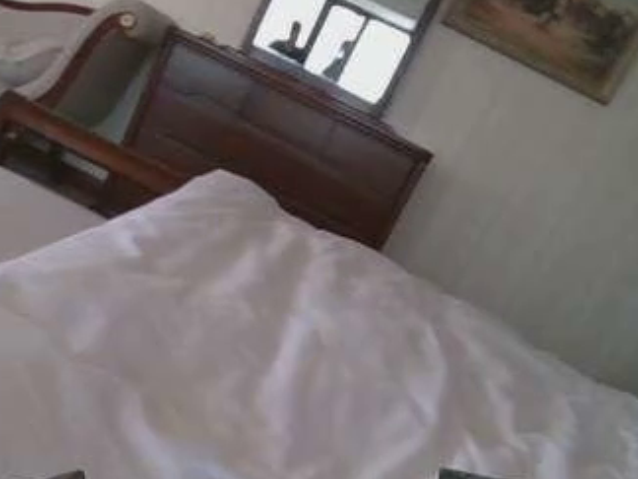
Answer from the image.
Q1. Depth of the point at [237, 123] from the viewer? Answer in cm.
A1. Estimated at 308.6 centimetres.

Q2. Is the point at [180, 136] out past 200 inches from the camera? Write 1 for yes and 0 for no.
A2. 0

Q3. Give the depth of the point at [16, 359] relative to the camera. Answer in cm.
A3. Its depth is about 43.9 centimetres.

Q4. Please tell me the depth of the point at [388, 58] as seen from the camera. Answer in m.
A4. It's 3.490 metres away.

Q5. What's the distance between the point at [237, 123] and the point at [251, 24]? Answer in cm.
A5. Looks like 60.4 centimetres.

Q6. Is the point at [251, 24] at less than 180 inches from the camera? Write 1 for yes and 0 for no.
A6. 1

